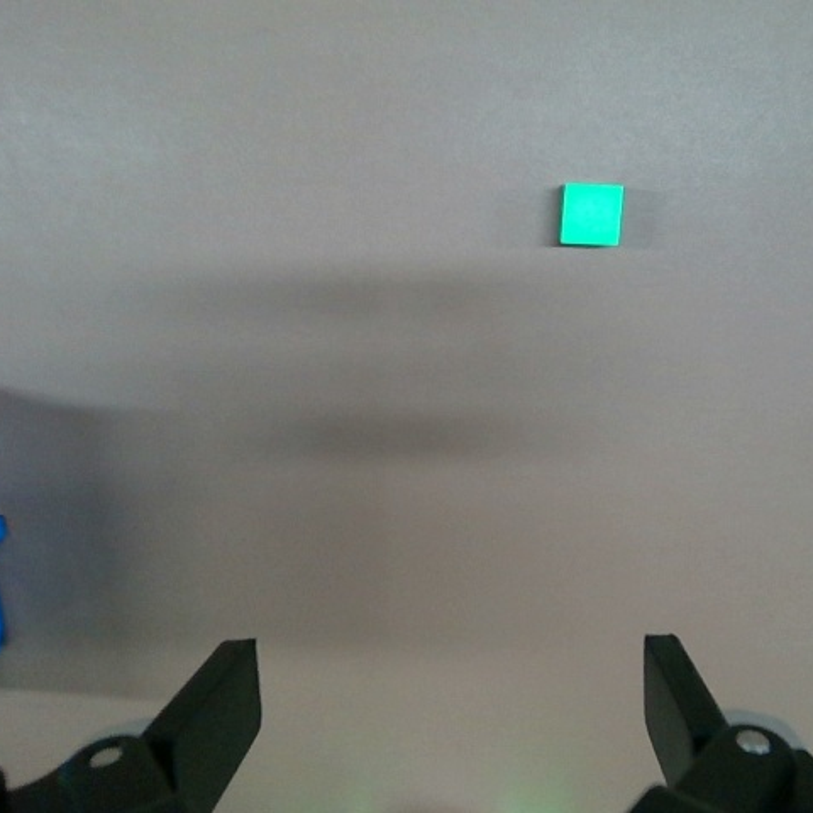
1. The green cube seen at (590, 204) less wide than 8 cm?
yes
